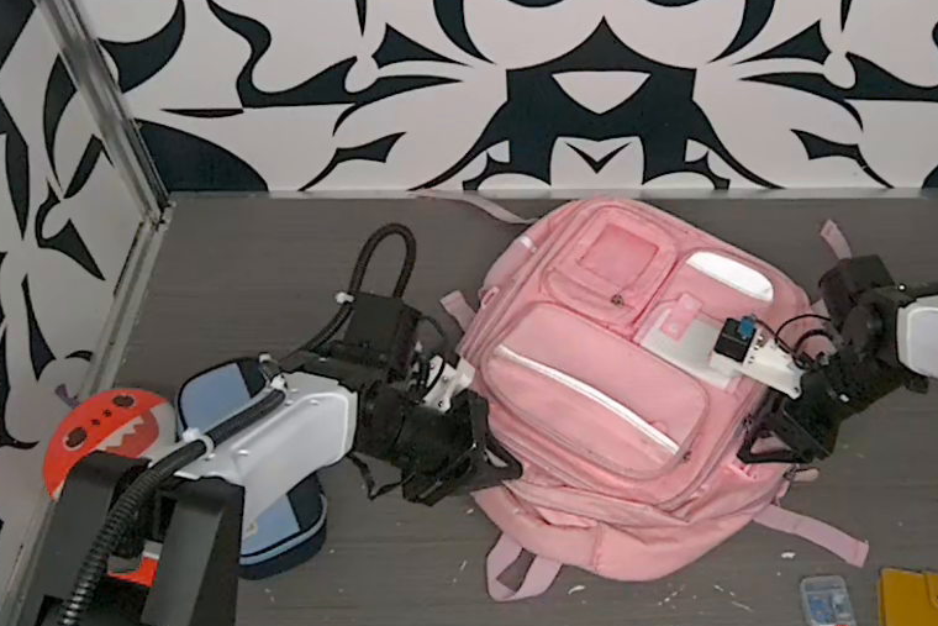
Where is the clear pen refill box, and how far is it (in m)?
(827, 599), 0.883 m
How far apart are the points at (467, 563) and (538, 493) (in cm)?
11.8
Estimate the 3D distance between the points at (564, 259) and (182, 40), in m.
0.52
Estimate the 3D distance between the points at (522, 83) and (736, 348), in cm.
46.5
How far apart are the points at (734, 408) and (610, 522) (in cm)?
19.0
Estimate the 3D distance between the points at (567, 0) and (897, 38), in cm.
40.2
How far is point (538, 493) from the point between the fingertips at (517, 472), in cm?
3.5
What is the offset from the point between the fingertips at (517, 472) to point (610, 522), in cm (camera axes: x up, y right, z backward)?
-4.5, 8.8, 1.6
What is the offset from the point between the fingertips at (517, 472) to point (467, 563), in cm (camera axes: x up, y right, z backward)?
-9.5, -5.1, -2.4
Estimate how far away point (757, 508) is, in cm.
94.2
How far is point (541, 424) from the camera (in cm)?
90.4
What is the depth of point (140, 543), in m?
0.53
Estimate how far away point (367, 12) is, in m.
1.09
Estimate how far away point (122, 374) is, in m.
1.08
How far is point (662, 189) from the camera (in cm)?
128.8
